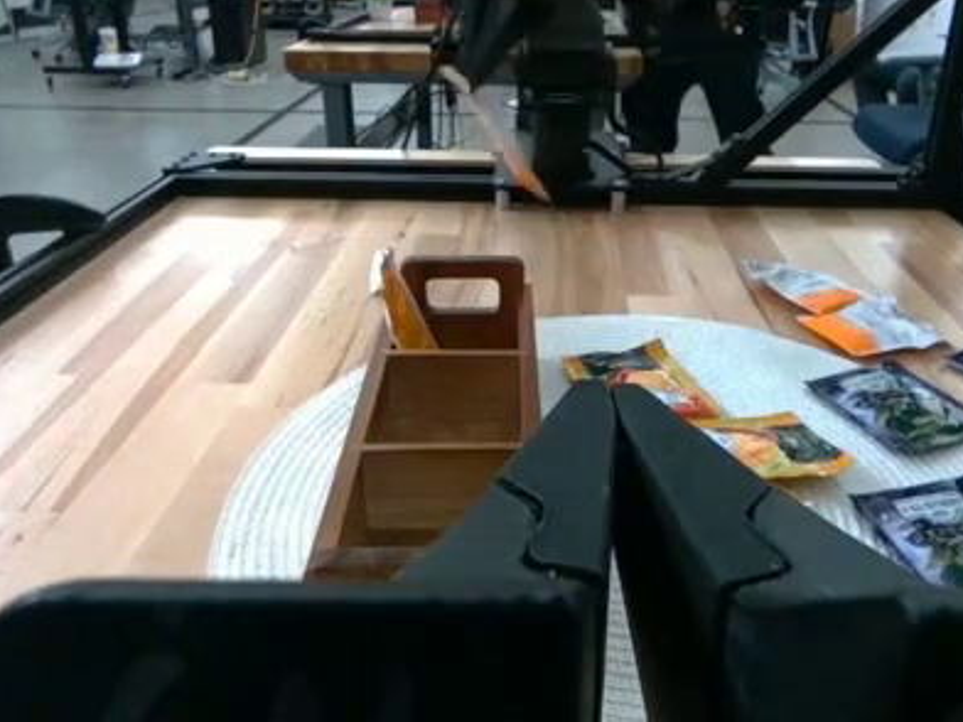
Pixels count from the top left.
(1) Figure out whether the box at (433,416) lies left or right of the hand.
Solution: left
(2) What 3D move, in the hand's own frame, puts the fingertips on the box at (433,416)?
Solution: Left 66 millimeters, then down 132 millimeters, then forward 240 millimeters
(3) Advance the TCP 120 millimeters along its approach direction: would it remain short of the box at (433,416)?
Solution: Yes
